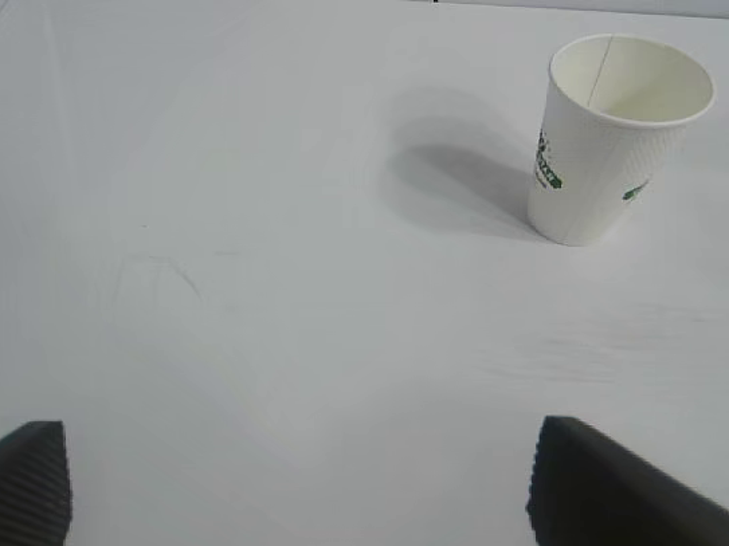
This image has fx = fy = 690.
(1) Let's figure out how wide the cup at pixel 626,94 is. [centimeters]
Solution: 7.6 cm
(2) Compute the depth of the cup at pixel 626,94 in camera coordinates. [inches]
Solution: I'd estimate 17.6 in.
